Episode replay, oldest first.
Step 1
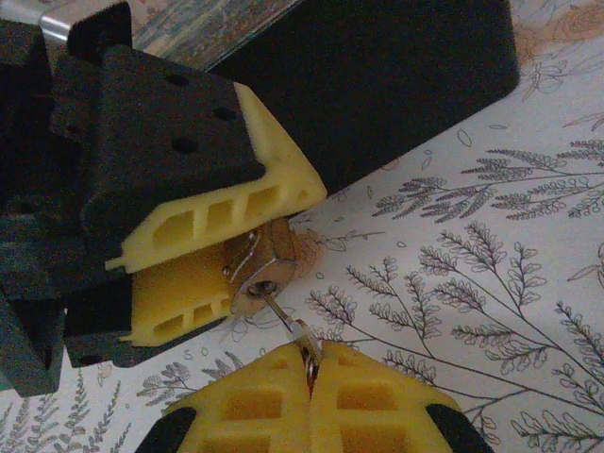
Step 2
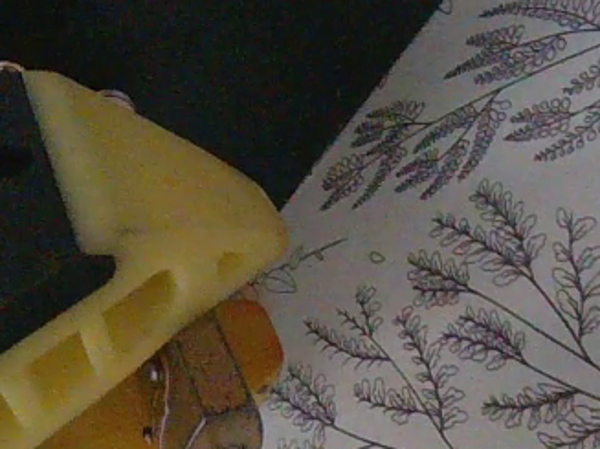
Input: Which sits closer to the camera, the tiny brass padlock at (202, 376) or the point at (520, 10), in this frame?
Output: The tiny brass padlock at (202, 376).
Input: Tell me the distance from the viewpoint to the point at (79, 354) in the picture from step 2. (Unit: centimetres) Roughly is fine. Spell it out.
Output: Eight centimetres.
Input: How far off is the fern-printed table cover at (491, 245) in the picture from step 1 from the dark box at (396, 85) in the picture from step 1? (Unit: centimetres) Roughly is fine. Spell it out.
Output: Seven centimetres.
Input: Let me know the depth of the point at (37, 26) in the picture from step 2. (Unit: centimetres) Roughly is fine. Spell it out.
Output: Thirteen centimetres.
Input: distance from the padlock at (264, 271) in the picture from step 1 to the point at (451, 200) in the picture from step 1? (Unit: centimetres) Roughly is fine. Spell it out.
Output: Nine centimetres.
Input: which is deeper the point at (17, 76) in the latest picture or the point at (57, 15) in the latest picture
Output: The point at (57, 15) in the latest picture.
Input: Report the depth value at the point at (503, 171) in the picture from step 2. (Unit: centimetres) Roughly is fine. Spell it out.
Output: Fourteen centimetres.
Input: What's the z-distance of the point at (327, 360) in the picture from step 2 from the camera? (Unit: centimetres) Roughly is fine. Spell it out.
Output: Sixteen centimetres.
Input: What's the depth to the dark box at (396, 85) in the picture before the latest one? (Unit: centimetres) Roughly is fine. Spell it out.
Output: Fifteen centimetres.
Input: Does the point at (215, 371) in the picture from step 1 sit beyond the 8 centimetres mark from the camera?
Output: Yes.
